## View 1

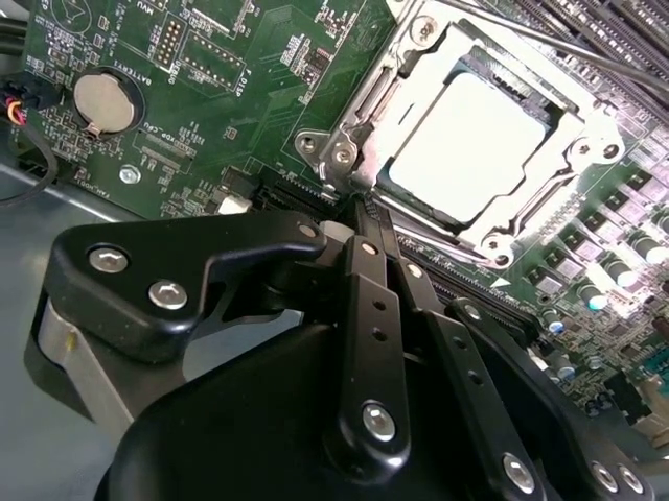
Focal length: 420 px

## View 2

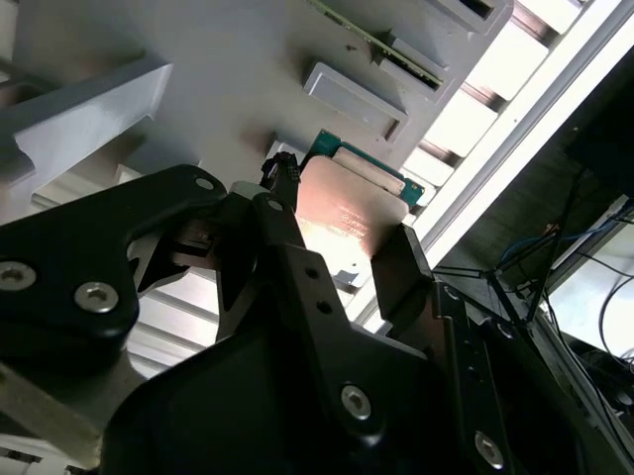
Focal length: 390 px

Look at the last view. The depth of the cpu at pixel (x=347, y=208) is 5.8 inches.
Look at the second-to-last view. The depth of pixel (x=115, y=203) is 6.6 inches.
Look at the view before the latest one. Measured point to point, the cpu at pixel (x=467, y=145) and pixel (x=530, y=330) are 3.7 inches apart.
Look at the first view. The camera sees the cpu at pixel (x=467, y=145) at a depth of 5.6 inches.
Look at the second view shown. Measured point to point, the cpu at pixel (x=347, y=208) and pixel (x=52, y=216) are 3.8 inches apart.
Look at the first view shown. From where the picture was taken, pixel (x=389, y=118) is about 5.5 inches away.
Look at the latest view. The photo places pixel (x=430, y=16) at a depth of 7.7 inches.
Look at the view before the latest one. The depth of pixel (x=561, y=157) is 5.8 inches.
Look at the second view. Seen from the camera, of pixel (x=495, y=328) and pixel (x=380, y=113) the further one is pixel (x=380, y=113).
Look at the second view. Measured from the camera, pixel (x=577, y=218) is 46.1 inches away.
